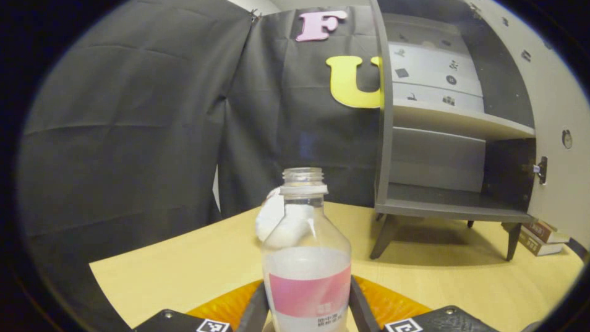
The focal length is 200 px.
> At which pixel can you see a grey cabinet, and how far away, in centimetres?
446,117, 29.7 cm
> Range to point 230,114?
98.8 cm.
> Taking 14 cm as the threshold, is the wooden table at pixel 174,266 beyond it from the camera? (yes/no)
Yes.
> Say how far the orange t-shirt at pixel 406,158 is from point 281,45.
Not in view.
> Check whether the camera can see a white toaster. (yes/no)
No.
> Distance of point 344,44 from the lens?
81.0 cm.
